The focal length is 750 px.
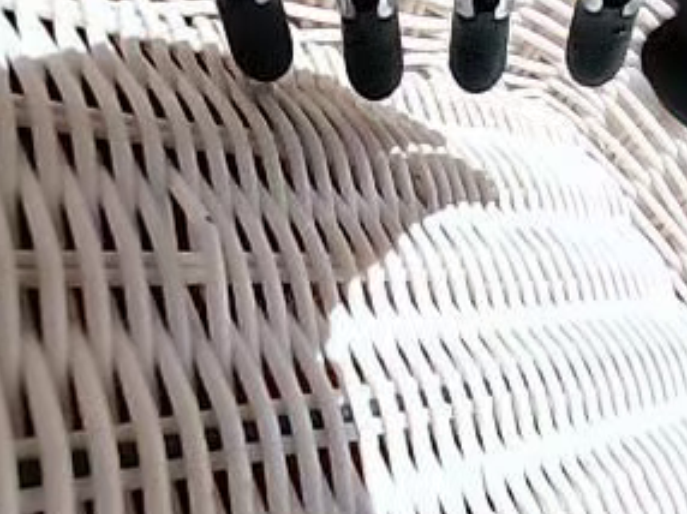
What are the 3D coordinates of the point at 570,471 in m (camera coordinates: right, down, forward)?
(0.047, 0.045, 0.153)

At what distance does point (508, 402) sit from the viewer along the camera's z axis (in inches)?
5.97

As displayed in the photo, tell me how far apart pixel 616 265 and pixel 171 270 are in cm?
13.2

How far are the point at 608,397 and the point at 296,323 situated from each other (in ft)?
0.270

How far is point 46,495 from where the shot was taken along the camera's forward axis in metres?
0.095

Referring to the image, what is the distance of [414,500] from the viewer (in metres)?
0.127

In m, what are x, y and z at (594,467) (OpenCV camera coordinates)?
(0.054, 0.045, 0.157)

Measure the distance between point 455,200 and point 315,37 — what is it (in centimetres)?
5.2

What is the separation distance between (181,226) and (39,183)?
0.079ft

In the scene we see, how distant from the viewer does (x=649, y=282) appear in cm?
21.3

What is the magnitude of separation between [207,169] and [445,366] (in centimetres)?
6.0

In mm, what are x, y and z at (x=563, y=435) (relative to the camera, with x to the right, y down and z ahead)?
(47, 38, 157)

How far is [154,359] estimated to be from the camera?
0.380 feet

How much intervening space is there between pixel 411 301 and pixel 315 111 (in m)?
0.050

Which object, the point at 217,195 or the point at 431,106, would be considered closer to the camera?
the point at 217,195

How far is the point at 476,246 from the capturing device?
17.7 cm

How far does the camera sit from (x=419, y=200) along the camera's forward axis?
0.576ft

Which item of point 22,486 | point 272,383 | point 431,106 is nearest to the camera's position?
point 22,486

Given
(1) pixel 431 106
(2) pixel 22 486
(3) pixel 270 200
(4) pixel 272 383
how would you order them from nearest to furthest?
1. (2) pixel 22 486
2. (4) pixel 272 383
3. (3) pixel 270 200
4. (1) pixel 431 106

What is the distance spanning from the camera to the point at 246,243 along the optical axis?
141mm

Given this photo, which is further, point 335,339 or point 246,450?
point 335,339

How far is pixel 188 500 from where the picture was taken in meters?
0.107
